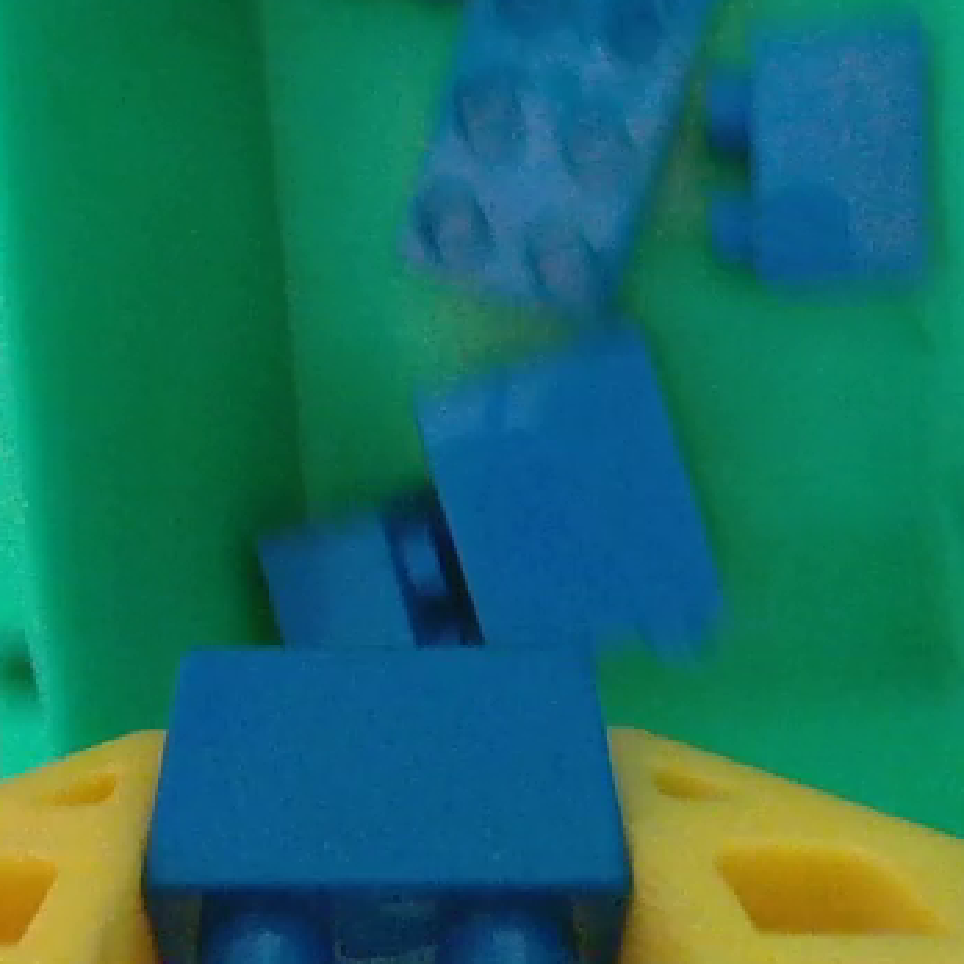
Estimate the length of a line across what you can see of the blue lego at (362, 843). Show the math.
Real size ≈ 3.0 cm
Endpoints: (148, 843), (624, 843)
Apparent size = 624 - 148 = 476 px
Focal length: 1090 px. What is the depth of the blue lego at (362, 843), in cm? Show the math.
Distance = focal length * real size / apparent size = 1090 * 3.0 / 476 = 6.9 cm
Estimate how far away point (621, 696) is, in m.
0.17
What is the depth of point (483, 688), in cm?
7.7
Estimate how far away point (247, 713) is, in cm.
7.7
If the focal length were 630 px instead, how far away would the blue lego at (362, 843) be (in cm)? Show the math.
Distance = focal length * real size / apparent size = 630 * 3.0 / 476 = 4.0 cm
